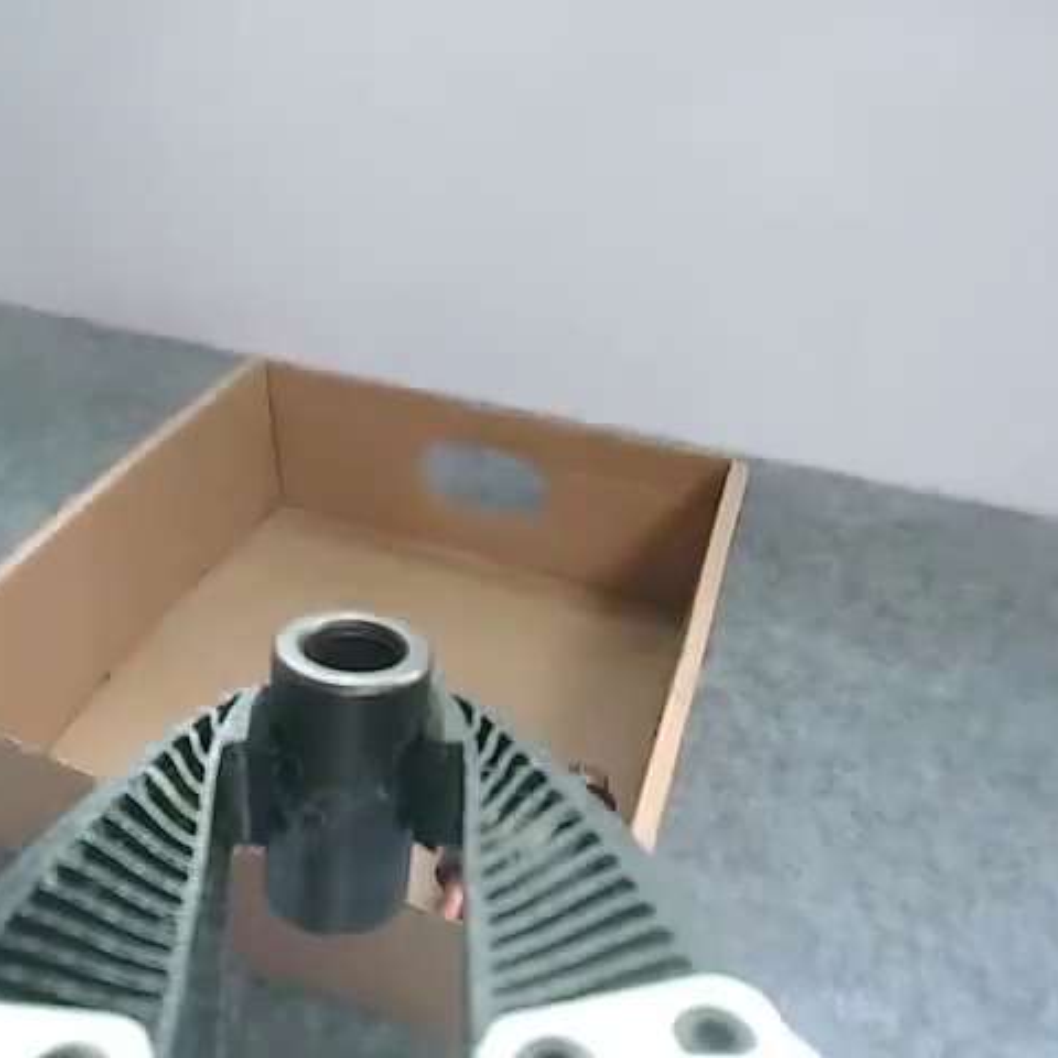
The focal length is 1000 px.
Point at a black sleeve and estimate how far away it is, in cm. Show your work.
Position in the image: (342, 761)
Opposite edges: (354, 613), (354, 933)
Size in pixels = 933 - 613 = 320 px
Real size ≈ 3.8 cm
Distance = focal length × real size / size in pixels = 1000 × 3.8 / 320 = 11.9 cm
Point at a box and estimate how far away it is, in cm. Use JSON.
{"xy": [137, 552], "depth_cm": 33.6}
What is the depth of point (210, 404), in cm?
35.6
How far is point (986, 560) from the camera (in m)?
0.411
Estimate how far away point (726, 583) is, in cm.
39.3
